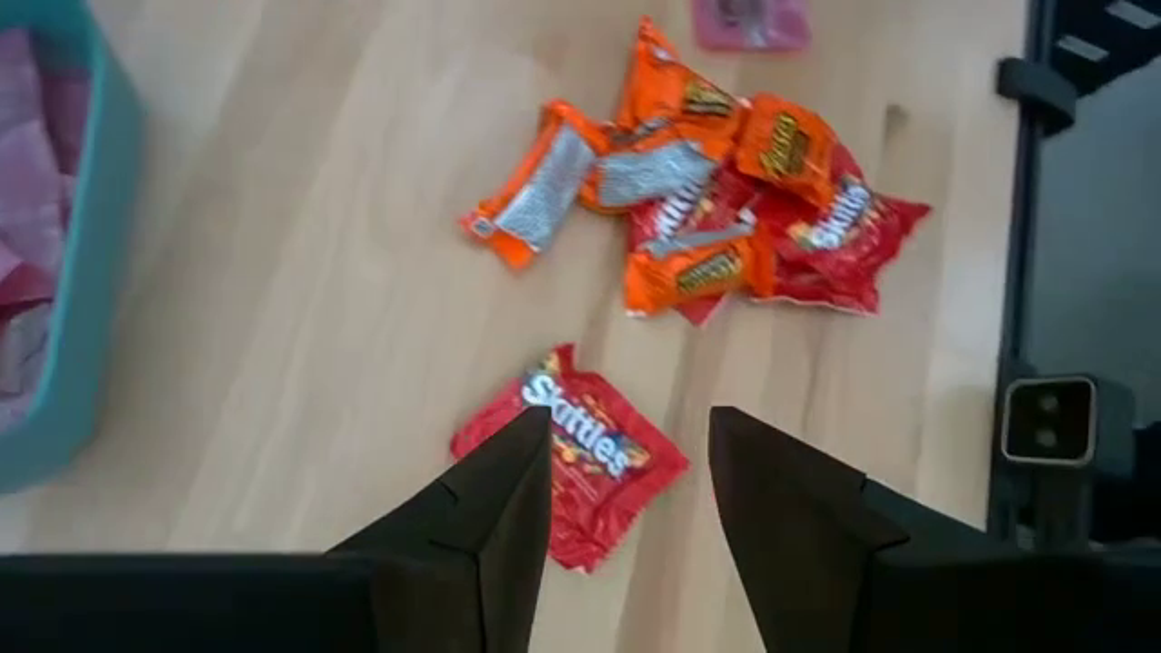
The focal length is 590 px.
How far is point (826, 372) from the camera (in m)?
0.307
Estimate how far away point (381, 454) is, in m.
0.254
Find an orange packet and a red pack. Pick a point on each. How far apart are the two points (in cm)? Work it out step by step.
Orange packet: pixel (788, 138), depth ≈ 30.4 cm
Red pack: pixel (619, 461), depth ≈ 26.3 cm
Offset in the image plane ≈ 18.2 cm
Depth offset = 30.4 − 26.3 = 4.1 cm
Distance = √(offset in the image plane² + depth offset²) = √(18.2² + 4.1²) = 18.7 cm
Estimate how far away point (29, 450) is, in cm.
18.9
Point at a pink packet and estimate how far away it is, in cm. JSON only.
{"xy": [759, 29], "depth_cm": 33.8}
